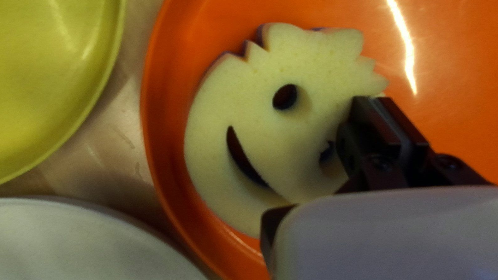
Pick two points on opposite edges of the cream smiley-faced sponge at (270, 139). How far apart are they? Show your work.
Actual span ≈ 10.0 cm
Endpoints: (233, 227), (317, 29)
Span in pixels = sqrt((317 - 233)^2 + (227 - 29)^2) = 215 px
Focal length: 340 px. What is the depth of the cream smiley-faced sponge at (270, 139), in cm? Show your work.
Distance = focal length * actual span / span in pixels = 340 * 10.0 / 215 = 15.8 cm
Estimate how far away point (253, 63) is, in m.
0.147
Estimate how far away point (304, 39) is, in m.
0.145
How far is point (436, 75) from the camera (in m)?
0.189
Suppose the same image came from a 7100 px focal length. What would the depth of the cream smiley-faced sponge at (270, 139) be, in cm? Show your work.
Distance = focal length * actual span / span in pixels = 7100 * 10.0 / 215 = 330.2 cm
